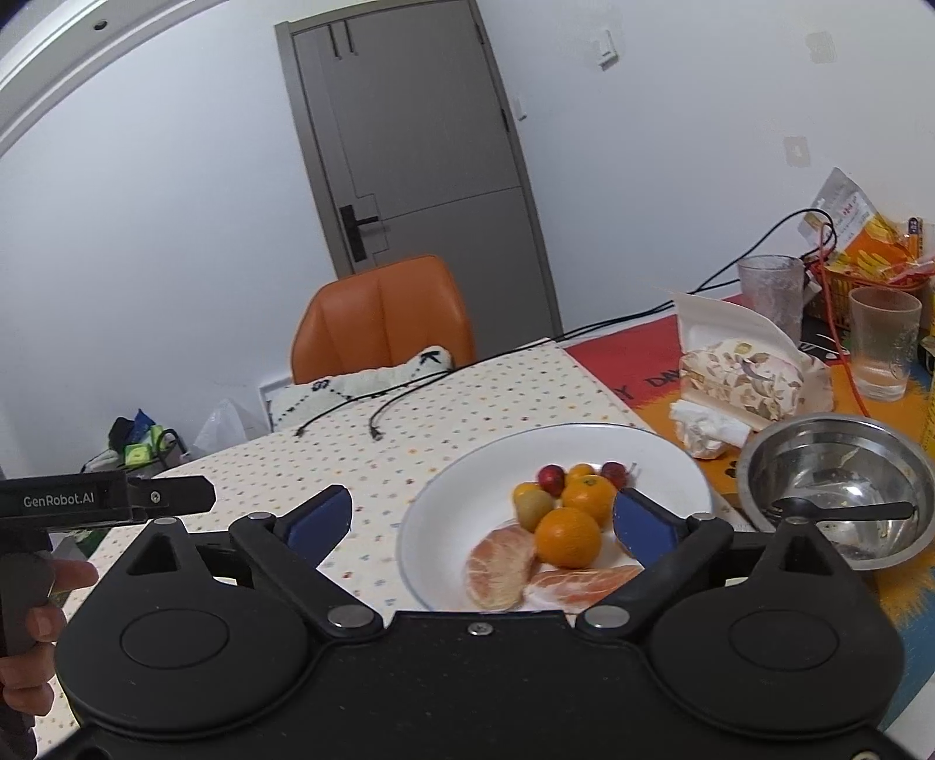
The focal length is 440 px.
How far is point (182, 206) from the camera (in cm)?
142.9
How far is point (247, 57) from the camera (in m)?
1.274
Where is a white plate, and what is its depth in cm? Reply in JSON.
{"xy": [445, 503], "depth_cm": 32.4}
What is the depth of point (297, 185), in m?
1.546
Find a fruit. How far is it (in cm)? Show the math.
Location: (567, 514)
Opposite edges: (534, 537), (602, 537)
Apparent size = 602 - 534 = 68 px
Physical size: about 4.1 cm
Distance = focal length * physical size / apparent size = 440 * 4.1 / 68 = 26.5 cm
